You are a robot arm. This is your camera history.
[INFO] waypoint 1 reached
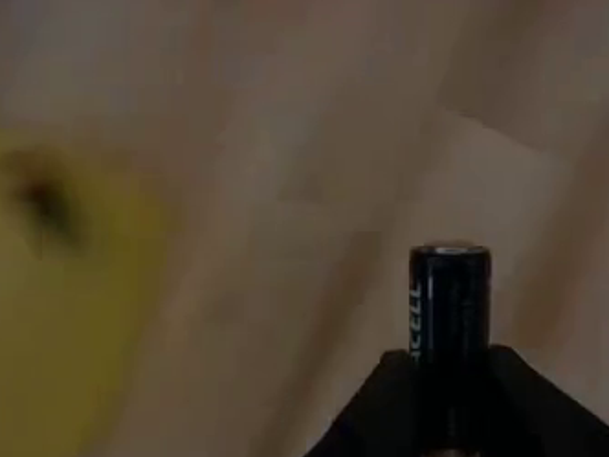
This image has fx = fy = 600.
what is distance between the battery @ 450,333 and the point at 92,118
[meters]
~0.196 metres
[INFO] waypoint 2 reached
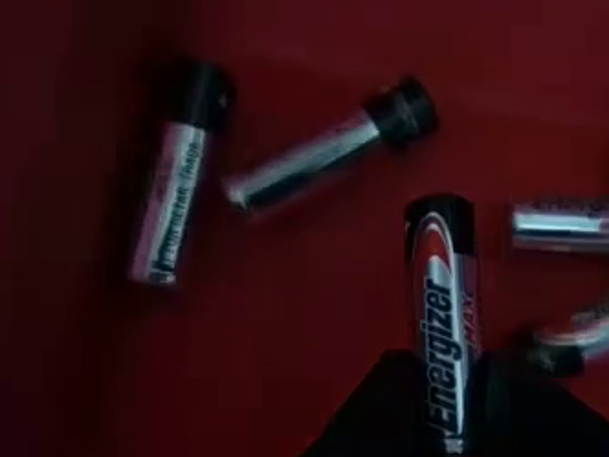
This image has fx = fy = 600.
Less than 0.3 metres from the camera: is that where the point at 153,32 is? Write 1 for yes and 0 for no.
1
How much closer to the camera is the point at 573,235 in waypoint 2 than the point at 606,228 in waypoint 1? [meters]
0.071 metres
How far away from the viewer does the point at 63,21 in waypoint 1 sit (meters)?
~0.251 metres
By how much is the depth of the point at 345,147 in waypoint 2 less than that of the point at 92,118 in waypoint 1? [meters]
0.114 metres
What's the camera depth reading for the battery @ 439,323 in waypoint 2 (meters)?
~0.093 metres
